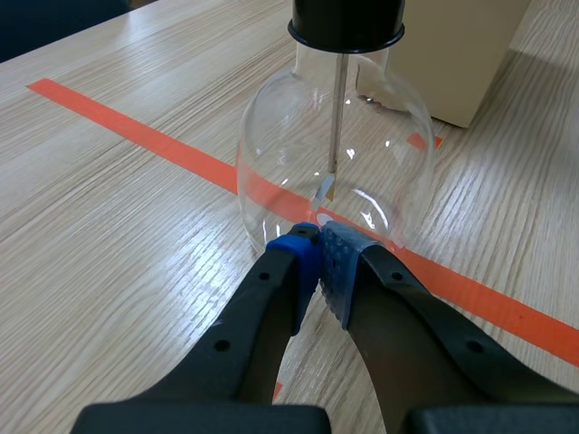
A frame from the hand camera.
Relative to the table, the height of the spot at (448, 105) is 16mm.
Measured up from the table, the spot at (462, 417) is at 113mm.
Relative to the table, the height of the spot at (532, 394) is 99mm.
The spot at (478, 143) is 0mm above the table.
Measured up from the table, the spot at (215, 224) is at 0mm.
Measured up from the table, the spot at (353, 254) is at 72mm.
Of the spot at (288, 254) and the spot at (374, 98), the spot at (374, 98) is higher.
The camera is 166mm above the table.
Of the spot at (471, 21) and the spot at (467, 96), the spot at (471, 21) is higher.
